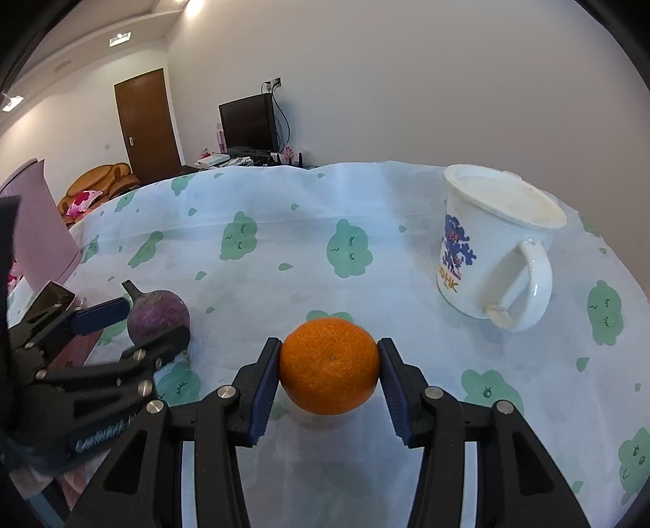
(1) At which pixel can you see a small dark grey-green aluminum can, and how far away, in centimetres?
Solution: I'd need a view that shows the small dark grey-green aluminum can, and this one doesn't.
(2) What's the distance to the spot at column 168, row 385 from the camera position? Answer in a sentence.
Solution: The camera is 13.8 cm from the spot at column 168, row 385.
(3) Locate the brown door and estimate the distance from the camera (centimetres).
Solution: column 148, row 126, 260.9 cm
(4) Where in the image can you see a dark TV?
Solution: column 248, row 123
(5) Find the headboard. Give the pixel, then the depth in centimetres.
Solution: I can't spot any headboard.
